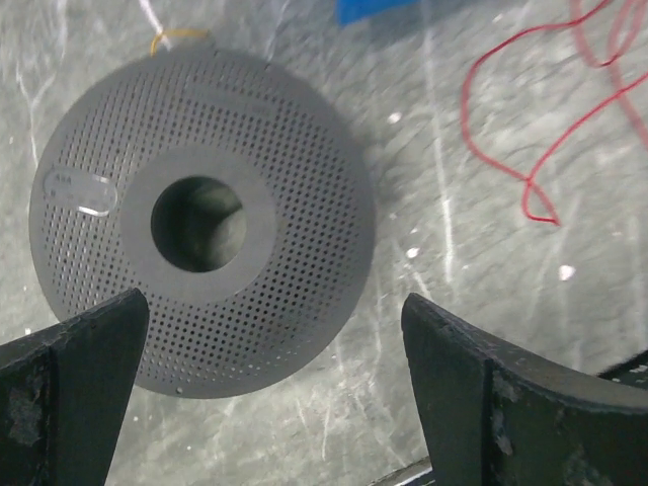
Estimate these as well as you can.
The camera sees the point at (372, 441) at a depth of 12.4 inches.
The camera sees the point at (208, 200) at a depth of 12.0 inches.
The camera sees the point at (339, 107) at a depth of 12.1 inches.
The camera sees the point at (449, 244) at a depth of 12.3 inches.
